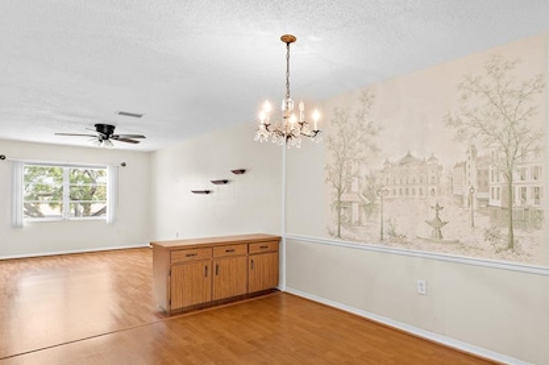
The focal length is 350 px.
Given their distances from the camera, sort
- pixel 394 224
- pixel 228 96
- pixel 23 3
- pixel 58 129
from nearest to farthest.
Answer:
pixel 23 3, pixel 394 224, pixel 228 96, pixel 58 129

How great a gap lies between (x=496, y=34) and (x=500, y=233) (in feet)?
5.10

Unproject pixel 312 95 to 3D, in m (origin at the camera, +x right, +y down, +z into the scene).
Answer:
(0.48, -1.04, 4.28)

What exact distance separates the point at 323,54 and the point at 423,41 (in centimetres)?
81

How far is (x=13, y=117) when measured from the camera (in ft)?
18.6

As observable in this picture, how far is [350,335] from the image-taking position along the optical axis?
3.30 metres

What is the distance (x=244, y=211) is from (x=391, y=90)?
3.11m

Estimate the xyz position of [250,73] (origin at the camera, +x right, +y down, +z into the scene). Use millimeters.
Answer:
(-218, -1066, 3536)

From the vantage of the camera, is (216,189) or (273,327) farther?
(216,189)

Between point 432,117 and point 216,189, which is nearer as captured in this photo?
point 432,117

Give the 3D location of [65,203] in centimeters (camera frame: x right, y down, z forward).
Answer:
(-480, 51, 845)

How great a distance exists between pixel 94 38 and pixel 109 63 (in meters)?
0.53

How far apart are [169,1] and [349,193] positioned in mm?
2637

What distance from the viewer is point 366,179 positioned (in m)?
3.87

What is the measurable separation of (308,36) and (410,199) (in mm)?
1826

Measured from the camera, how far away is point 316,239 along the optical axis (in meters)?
4.44

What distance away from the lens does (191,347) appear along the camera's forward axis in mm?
3137

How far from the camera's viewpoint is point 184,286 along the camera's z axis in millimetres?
4119

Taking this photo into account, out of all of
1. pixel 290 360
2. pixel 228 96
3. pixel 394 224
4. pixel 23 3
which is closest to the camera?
pixel 23 3

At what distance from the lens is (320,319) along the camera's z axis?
3.76 m

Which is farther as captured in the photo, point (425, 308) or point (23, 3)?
point (425, 308)

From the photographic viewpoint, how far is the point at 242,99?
14.7ft

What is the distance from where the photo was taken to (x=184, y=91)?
4225 millimetres
